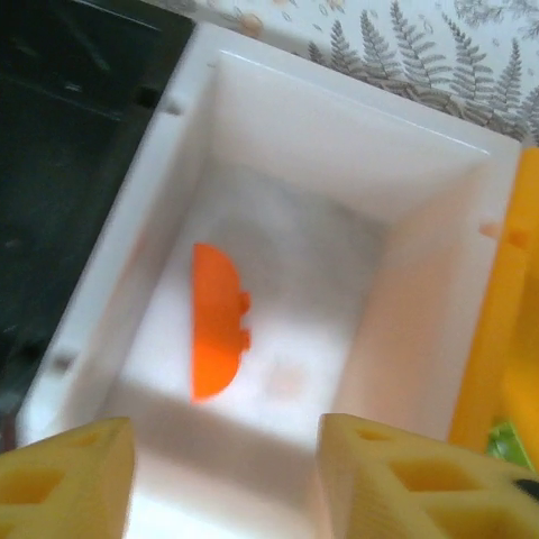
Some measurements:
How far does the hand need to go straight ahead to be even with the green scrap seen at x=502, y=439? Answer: 6.9 centimeters
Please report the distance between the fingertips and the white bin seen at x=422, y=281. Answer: 11.4 centimeters
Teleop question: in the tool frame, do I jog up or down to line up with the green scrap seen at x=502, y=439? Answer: down
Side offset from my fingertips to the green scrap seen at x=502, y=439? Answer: 12.2 centimeters right
